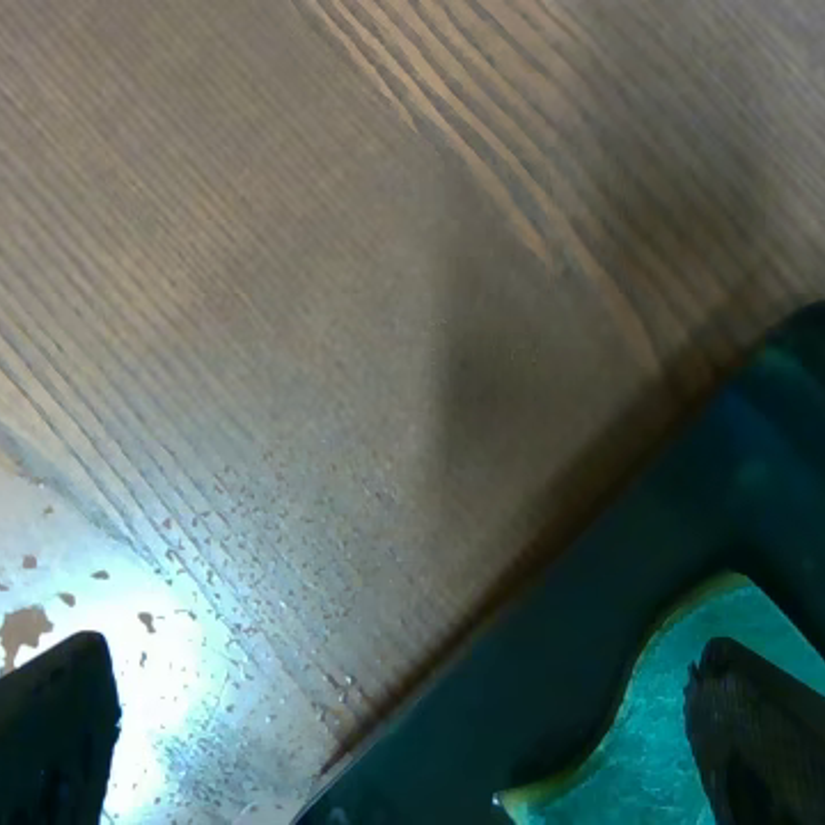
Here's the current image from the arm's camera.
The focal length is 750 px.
**The gripper should point straight at the green sponge. How far must it move in each in-plane direction in inches? Number only. Count left and down as positive.**
(-3.0, 5.8)

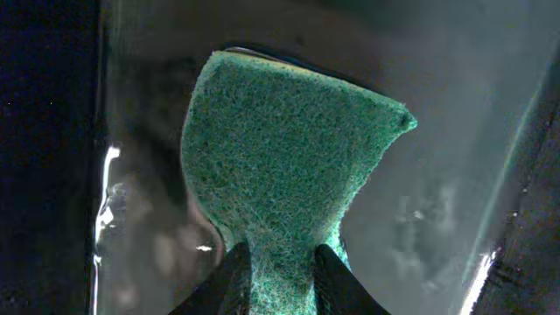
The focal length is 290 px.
**The gripper should point straight at the green sponge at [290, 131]. How far must it move in each in-plane direction in inches? Number only. Use signs: + is left and down.**
(-0.1, -1.7)

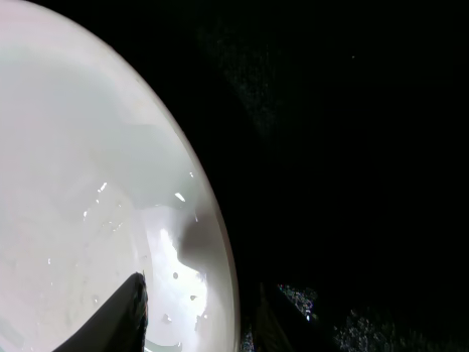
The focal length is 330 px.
**The gripper should point straight at the white plate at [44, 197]. How far must it move in each in-plane direction in inches? Number only. Use signs: + is left and down.**
(2.2, -0.6)

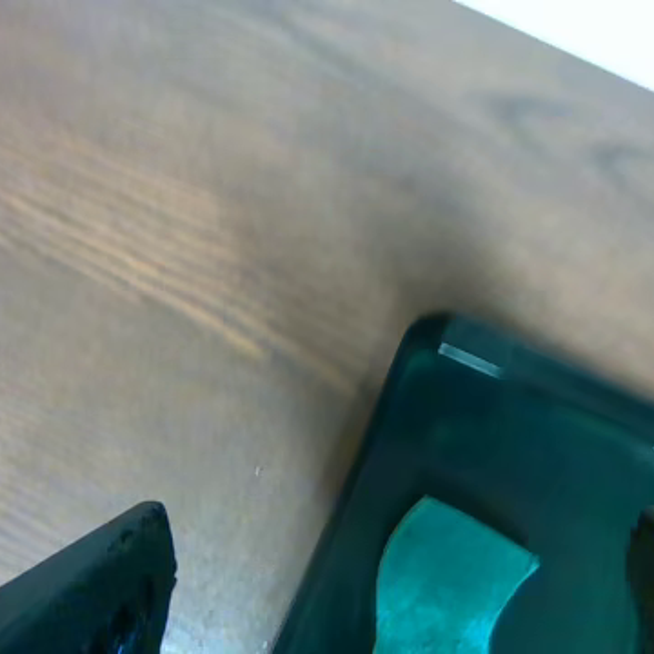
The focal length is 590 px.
**The gripper should point straight at the green sponge. How far must it move in each in-plane direction in inches? Number only. Positive means left and down.**
(-1.0, 6.0)

